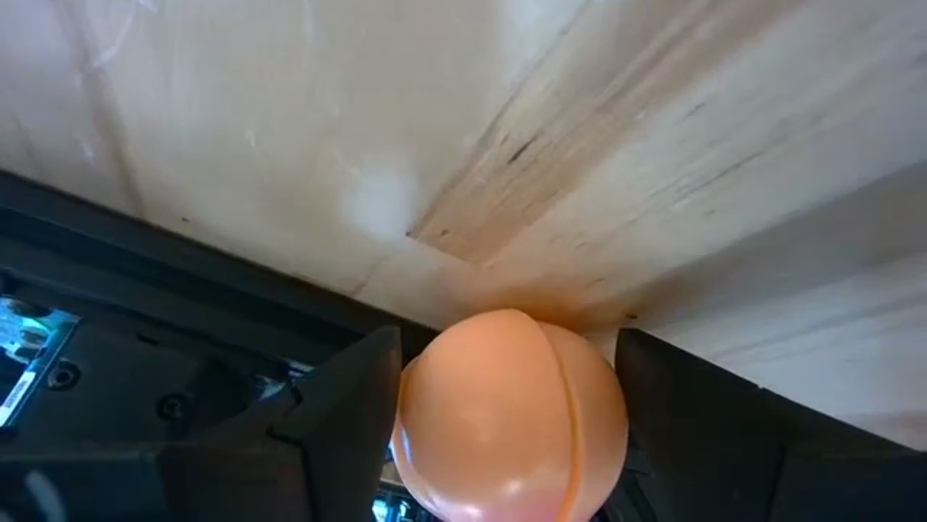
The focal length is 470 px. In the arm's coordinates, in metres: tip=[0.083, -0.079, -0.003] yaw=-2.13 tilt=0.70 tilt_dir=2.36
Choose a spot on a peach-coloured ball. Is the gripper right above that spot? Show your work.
Peach-coloured ball: at (506, 427)
Spot straight below the gripper: (510, 347)
Gap right in the image ≈ 0.001 m
Gap up in the image ≈ 0.004 m
Image right, in the arm's axes = (cos(yaw), sin(yaw)) = (cos(-2.13), sin(-2.13)) = (-0.531, -0.848)
Image up, in the arm's axes = (-sin(yaw), cos(yaw)) = (0.848, -0.531)
Move = gap right · image right + gap up · image up = 0.001 · (-0.531, -0.848) + 0.004 · (0.848, -0.531) = (0.003, -0.003) m
New position = tip + move = (0.083, -0.079) + (0.003, -0.003) = (0.086, -0.082) m
Length of the move = √(0.003² + (-0.003)²) = 0.004 m
Lined up (within 0.02 m)? 0.004 < 0.02, so yes
